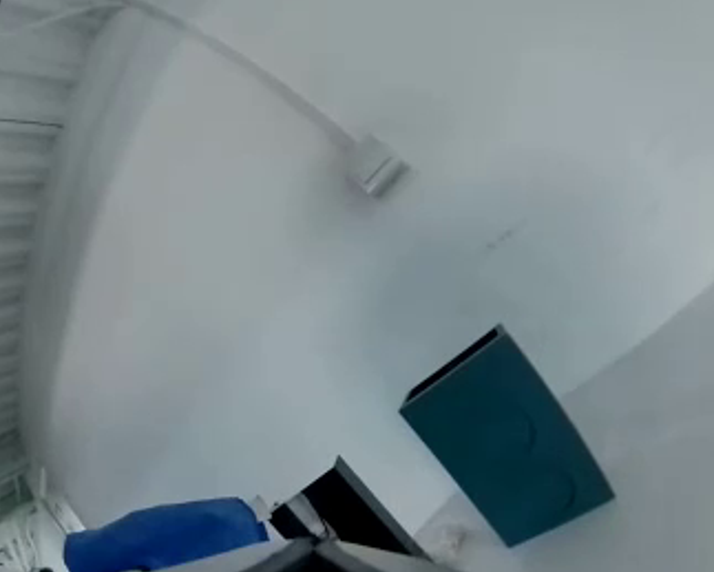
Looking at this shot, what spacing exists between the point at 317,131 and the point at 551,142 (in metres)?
0.449

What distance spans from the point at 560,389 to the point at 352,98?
699mm

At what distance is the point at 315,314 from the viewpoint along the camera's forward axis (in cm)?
74.2

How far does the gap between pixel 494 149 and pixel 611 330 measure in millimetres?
383

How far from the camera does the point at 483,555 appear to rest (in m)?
0.338

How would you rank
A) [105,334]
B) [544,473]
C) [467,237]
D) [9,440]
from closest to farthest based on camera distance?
[544,473] < [467,237] < [105,334] < [9,440]

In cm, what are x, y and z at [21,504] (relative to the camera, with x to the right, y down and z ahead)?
(-382.9, 221.8, 206.3)

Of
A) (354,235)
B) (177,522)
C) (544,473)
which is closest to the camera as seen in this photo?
(177,522)

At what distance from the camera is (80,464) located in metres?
1.347

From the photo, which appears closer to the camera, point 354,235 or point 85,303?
point 354,235

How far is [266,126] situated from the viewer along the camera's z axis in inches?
29.68

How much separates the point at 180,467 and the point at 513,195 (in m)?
1.286

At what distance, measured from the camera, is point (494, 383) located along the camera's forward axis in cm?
32.9

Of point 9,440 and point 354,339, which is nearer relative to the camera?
point 354,339

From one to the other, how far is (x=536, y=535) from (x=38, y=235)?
6.667 feet

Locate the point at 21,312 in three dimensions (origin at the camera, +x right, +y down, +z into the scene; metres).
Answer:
(-1.943, 0.016, 1.403)

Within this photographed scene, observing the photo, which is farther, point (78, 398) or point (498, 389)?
point (78, 398)

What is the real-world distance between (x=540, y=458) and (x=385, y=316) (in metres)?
0.420

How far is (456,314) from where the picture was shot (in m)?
0.642

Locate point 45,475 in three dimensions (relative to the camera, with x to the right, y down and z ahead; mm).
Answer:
(-2613, 1423, 1737)

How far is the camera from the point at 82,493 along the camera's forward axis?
142.4 cm

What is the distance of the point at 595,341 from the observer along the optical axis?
1.823 feet

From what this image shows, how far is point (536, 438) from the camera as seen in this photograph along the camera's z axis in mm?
314
